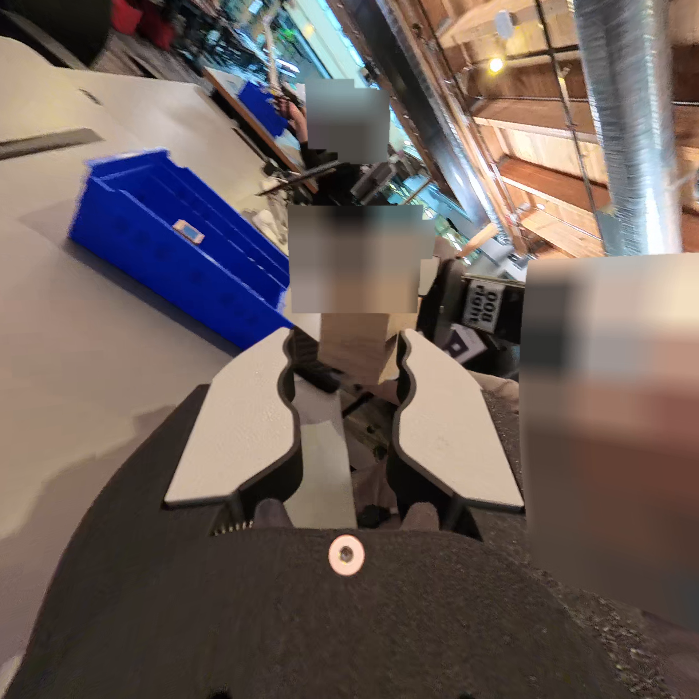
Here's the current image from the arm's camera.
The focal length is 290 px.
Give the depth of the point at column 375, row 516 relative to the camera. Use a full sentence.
From the lens, the point at column 375, row 516 is about 17.2 inches away.
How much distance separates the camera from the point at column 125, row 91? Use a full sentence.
The image puts the point at column 125, row 91 at a depth of 31.2 inches.
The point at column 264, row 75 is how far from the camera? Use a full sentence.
The scene depth at the point at column 264, row 75 is 180.3 inches.
